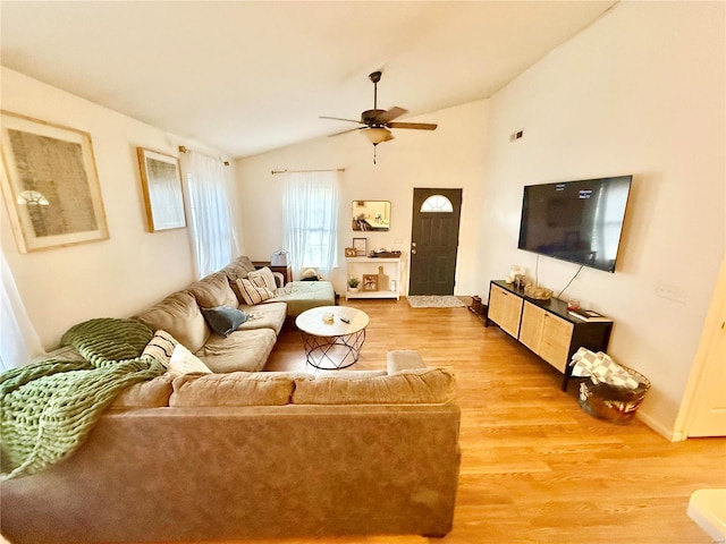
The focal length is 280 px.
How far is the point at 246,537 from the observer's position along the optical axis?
1388 millimetres

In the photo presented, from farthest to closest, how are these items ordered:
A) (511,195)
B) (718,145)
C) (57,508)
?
(511,195), (718,145), (57,508)

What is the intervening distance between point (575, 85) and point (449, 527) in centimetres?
384

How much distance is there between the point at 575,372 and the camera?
2383 mm

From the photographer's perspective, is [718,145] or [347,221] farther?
[347,221]

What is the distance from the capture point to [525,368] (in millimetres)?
2951

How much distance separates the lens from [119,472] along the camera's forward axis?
1.21m

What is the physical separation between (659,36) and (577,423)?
2937 mm

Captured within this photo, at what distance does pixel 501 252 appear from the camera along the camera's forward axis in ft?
13.9

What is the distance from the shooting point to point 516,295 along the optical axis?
3256mm

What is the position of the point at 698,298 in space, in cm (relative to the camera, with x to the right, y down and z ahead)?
(221, 18, 187)

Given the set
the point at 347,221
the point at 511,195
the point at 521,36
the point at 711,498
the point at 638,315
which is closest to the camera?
the point at 711,498

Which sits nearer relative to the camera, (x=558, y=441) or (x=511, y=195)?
(x=558, y=441)

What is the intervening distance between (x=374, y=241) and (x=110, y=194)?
3.66m

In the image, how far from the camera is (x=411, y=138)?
474 cm

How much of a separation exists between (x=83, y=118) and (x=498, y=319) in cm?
434

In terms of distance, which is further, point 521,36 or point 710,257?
point 521,36

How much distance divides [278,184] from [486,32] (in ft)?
11.8

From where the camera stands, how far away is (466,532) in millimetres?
1457

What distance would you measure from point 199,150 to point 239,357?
2.76 m

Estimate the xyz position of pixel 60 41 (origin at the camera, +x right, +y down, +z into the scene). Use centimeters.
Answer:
(-145, -111, 136)

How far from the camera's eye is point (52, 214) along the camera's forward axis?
5.53ft

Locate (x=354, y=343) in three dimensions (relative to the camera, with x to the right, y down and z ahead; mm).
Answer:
(-103, 876, 3455)
